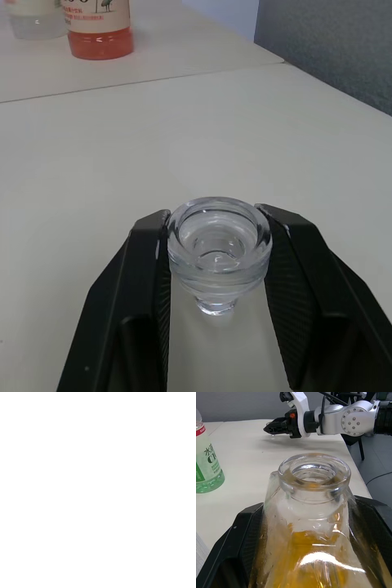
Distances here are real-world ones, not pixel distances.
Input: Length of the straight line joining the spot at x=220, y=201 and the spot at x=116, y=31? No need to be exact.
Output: Approx. 26 cm
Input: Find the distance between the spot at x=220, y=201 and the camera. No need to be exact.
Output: Approx. 9 cm
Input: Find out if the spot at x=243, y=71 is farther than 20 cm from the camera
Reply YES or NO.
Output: YES
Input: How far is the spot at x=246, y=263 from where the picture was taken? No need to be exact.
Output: Approx. 8 cm
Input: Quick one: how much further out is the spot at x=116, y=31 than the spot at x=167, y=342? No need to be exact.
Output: Approx. 21 cm
